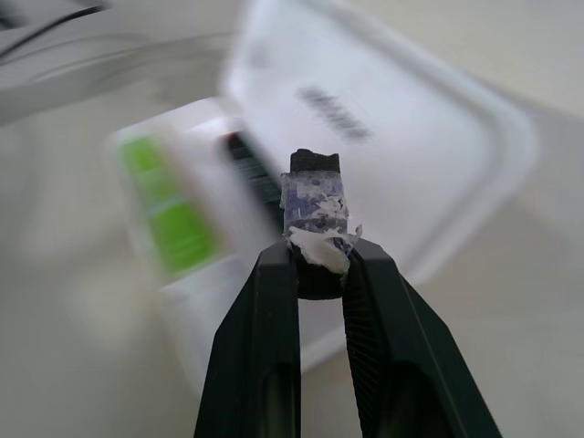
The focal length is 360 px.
**Question:** What distance separates the point at 318,161 from the camera in cm?
**Answer:** 11.5 cm

**Question:** How much distance lies between the point at 296,222 and the point at 318,161, point to point in cm?
**Answer:** 2.9 cm

**Question:** Figure out whether the point at 280,290 or the point at 316,222 is nearer the camera.
**Answer:** The point at 280,290

**Question:** Given 10 cm, is the point at 372,385 nearer the camera than that?
**Answer:** Yep

**Question:** For this image, is the camera closer to the point at 292,190 or not, when compared with the point at 209,375?
**Answer:** Nope

**Question:** What's the distance from my viewpoint to the point at 296,222 in cm?
**Answer:** 9.5 cm

